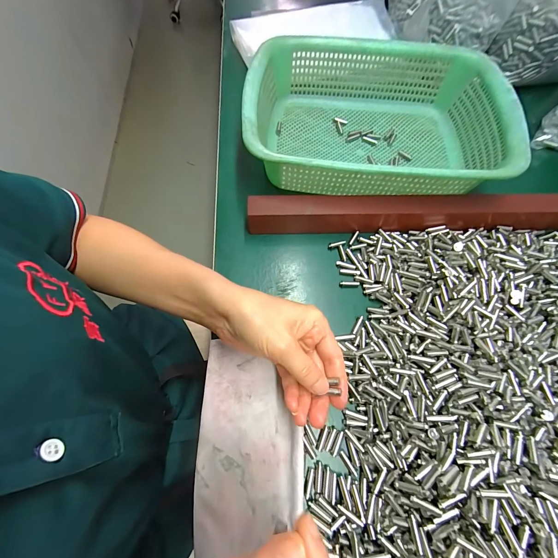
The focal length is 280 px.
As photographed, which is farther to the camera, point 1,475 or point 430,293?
point 430,293

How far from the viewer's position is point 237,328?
21.4cm

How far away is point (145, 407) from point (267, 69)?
0.404 meters

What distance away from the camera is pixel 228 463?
232mm

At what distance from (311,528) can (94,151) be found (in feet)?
6.068

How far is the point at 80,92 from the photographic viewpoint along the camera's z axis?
4.136 feet

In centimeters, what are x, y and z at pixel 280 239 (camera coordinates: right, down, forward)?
(0.1, -4.7, 32.9)

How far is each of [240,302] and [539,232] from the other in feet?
1.215

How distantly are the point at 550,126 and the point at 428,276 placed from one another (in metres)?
0.328

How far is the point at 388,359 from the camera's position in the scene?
25.7 cm

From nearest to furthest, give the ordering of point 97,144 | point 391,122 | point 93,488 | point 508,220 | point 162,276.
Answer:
point 93,488 → point 162,276 → point 508,220 → point 391,122 → point 97,144

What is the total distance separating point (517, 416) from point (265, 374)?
21.2 centimetres

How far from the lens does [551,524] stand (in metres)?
0.188

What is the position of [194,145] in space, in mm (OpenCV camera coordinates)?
(-506, -796, 1655)

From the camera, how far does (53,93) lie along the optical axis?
4.020ft

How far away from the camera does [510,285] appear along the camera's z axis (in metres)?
0.267

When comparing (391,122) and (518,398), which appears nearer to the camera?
(518,398)

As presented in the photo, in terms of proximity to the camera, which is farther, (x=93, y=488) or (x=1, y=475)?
(x=93, y=488)

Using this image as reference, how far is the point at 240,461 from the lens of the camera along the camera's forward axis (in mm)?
233

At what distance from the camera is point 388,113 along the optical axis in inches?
16.14

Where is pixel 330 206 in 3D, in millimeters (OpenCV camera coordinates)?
(57, -79, 302)

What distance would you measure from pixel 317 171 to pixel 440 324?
7.74 inches

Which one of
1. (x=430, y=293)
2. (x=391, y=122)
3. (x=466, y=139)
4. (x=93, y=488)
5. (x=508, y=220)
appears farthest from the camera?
(x=391, y=122)
